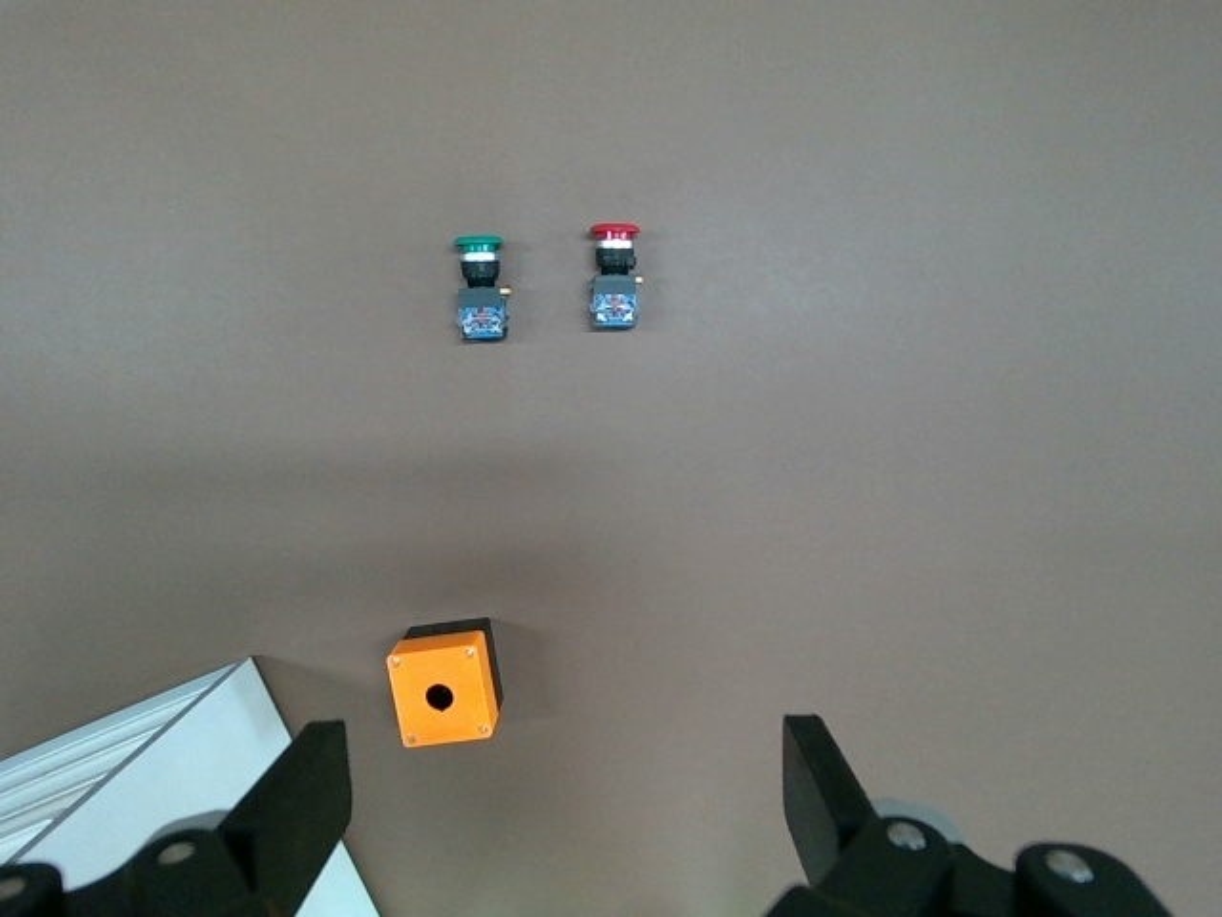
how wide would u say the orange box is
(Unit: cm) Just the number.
8.3
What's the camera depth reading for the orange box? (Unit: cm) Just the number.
57.4
